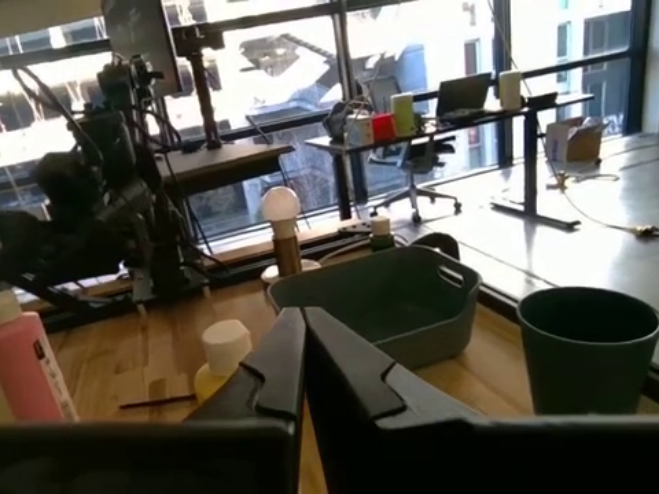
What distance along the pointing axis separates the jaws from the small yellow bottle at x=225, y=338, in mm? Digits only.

118

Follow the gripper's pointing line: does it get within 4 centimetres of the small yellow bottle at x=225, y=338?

No.

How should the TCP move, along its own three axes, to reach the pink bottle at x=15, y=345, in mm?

left 231, down 161, forward 234

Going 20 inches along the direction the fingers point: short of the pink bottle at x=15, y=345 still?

No.

